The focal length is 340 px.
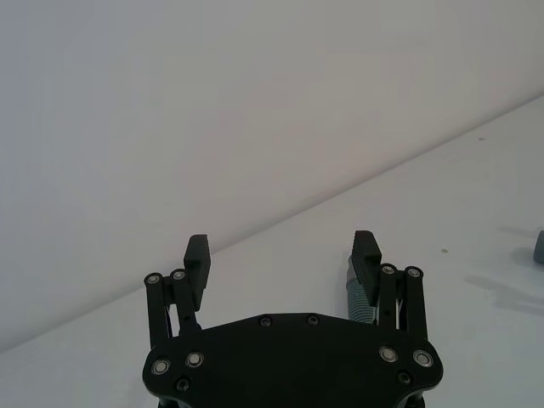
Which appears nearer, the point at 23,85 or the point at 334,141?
the point at 23,85

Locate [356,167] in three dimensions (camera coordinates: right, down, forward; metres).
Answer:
(0.121, -0.053, 0.474)

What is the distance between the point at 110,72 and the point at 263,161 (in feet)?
0.578

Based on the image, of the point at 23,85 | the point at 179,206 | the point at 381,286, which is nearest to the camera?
the point at 381,286

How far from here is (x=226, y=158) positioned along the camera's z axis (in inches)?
13.89

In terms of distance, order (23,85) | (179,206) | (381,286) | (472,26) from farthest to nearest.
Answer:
1. (472,26)
2. (179,206)
3. (23,85)
4. (381,286)

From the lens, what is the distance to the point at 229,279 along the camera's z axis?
13.79 inches

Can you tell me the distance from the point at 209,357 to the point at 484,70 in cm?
61.0

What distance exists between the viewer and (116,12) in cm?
25.2

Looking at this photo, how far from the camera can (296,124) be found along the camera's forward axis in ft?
1.253

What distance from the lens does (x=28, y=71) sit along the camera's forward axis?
237 millimetres

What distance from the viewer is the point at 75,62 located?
0.250 m

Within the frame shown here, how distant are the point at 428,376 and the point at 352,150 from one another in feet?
1.275

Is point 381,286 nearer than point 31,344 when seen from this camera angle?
Yes

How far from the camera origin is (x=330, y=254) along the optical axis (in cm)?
36.5

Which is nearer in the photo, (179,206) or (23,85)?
(23,85)

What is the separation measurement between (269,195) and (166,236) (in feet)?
0.425

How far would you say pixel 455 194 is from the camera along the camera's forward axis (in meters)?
0.436

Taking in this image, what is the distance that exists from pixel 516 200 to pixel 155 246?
16.98 inches

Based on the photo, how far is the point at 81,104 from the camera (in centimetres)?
26.3

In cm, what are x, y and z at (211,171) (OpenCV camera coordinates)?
(-6.3, -3.6, 35.0)

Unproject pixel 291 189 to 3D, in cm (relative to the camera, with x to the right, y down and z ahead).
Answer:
(2.6, -2.0, 42.8)

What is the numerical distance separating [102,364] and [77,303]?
0.274 feet
